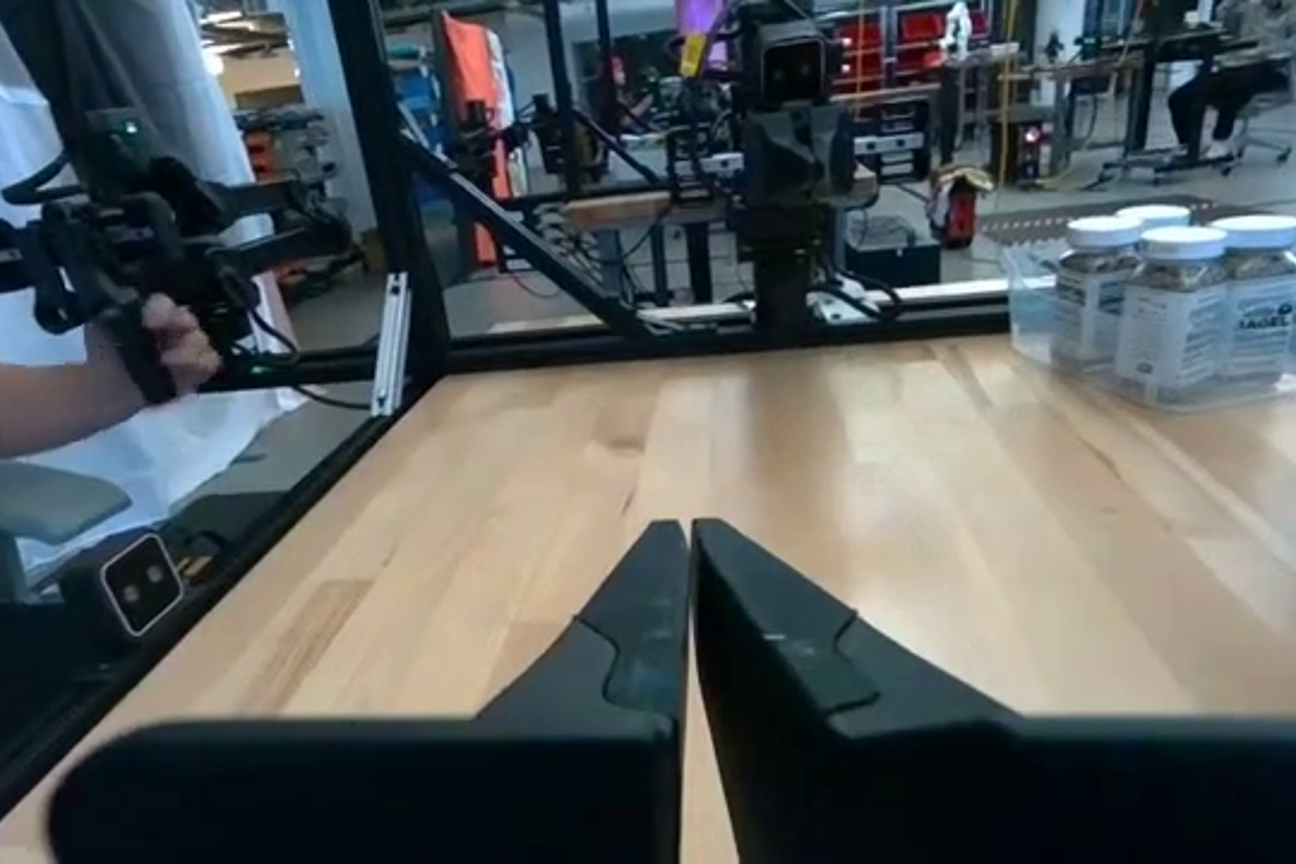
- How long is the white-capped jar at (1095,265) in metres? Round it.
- Roughly 0.11 m
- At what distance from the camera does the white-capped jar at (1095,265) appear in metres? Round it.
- Roughly 0.55 m
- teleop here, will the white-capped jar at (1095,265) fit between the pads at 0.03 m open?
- No
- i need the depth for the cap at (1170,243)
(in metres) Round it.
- Roughly 0.49 m
